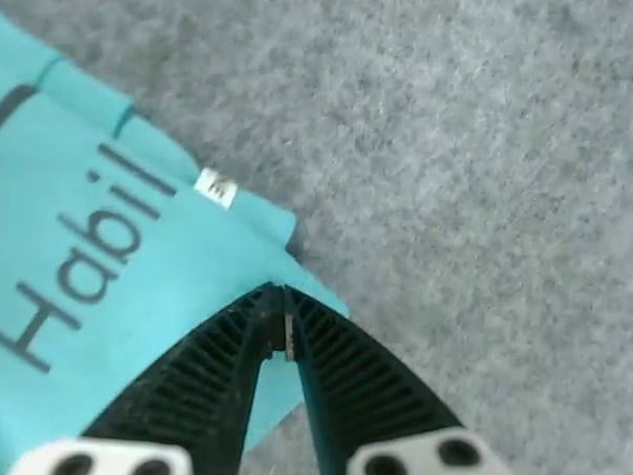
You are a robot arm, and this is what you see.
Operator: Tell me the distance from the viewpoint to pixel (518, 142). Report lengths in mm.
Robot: 150 mm
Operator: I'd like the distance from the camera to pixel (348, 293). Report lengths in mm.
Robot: 153 mm
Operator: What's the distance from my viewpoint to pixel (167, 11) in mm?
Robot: 129 mm
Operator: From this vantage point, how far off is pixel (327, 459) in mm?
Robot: 86 mm
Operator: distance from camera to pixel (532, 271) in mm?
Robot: 162 mm
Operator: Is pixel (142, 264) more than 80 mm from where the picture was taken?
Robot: yes
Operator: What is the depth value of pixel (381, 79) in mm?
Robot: 139 mm
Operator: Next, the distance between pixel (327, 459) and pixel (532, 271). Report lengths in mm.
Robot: 107 mm
